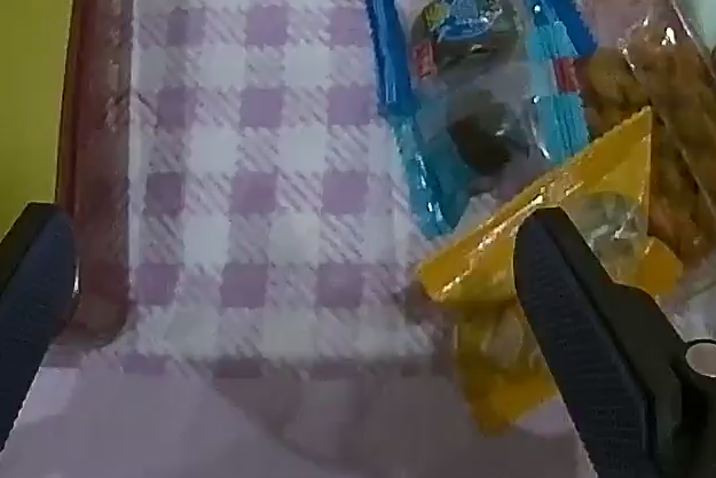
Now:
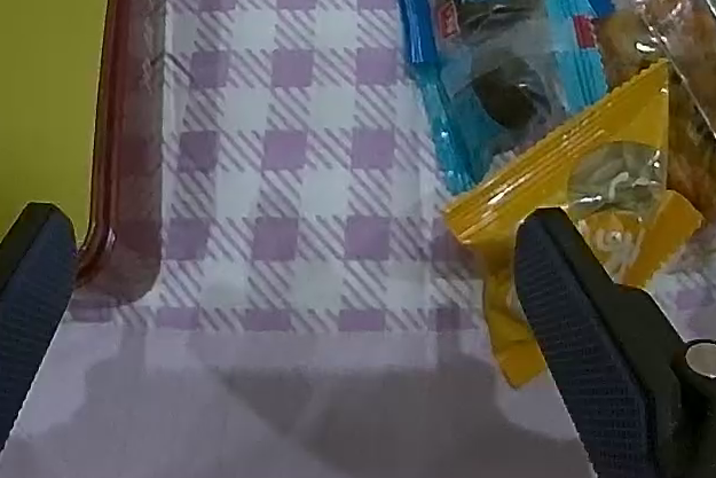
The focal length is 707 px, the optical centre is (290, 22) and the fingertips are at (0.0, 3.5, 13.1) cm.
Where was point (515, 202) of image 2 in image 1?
[491, 254]
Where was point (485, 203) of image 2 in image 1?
[460, 258]
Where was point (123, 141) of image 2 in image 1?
[86, 180]
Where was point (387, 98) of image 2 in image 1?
[360, 138]
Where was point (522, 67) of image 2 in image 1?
[501, 112]
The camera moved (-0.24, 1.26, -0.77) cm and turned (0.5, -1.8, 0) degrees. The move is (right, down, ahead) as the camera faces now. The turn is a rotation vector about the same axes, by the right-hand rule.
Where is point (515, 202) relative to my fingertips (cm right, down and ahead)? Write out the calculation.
In image 1: (491, 254)
Lens distortion: too large to triangulate
Depth by eye ≈ 15.5 cm
Right of the camera ≈ 5.3 cm
Down from the camera ≈ 4.2 cm
From the fingertips = (right, down, depth) − fingertips = (5.3, 4.2, 15.5) − (0.0, 3.5, 13.1) = (5.3, 0.7, 2.4) cm
Would the fingertips close on that exact spot? no
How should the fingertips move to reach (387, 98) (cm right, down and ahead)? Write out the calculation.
In image 1: (360, 138)
Lens distortion: small
Without the rotation = (360, 138) rotated by (-0.5, 1.8, 0) degrees = (383, 145)
Shift in y = 145 − 98 = 47 px
Pixels from centre = 145 − 22 = 123 px
Depth = (focal length × move down − pixels from centre × move ahead) / shift = (707 × 1.26 − 123 × (-0.77)) / 47 = (890.82 − (-94.71)) / 47 = 985.53 / 47 = 21.0 cm
Right of the camera = (x − centre x) × depth / focal length = (387 − 290) × 21.0 / 707 = 2.9 cm
Down from the camera = (y − centre y) × depth / focal length = (98 − 22) × 21.0 / 707 = 2.3 cm
From the fingertips = (right, down, depth) − fingertips = (2.9, 2.3, 21.0) − (0.0, 3.5, 13.1) = (2.9, -1.2, 7.9) cm
Would the fingertips close on that exact spot? no
